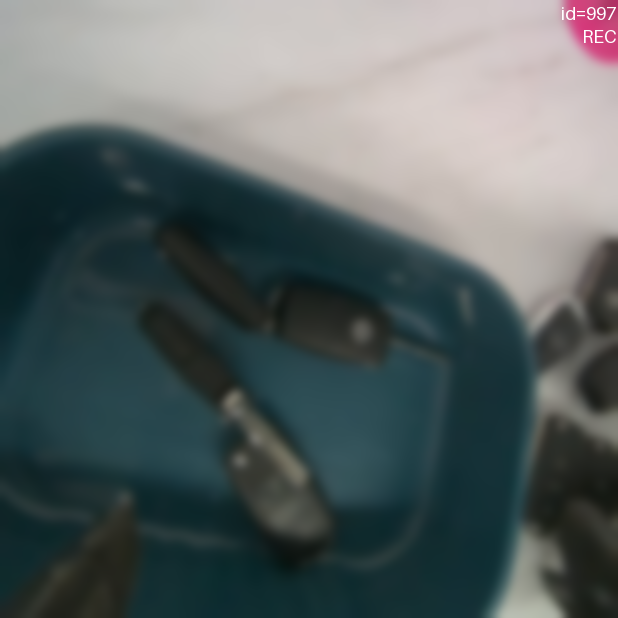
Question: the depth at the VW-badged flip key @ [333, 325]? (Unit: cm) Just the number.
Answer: 21.9

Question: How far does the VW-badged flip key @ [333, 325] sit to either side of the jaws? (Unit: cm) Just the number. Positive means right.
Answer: -0.3

